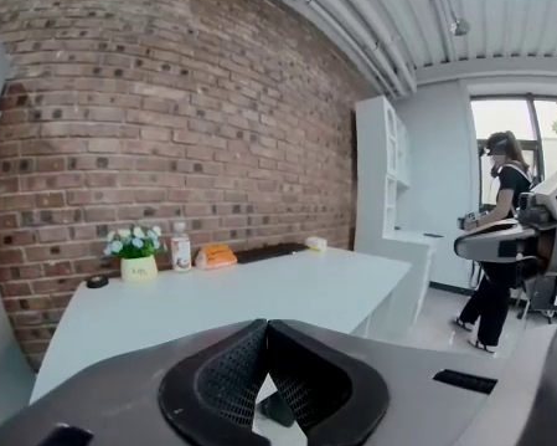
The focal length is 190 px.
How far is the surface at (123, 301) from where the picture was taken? 0.38 m.
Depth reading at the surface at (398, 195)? 2.17 m.
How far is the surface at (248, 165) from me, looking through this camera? 0.88 m.
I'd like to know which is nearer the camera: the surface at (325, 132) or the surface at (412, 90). The surface at (325, 132).
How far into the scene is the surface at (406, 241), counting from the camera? 1.27 m.
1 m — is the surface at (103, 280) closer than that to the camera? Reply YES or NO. YES.
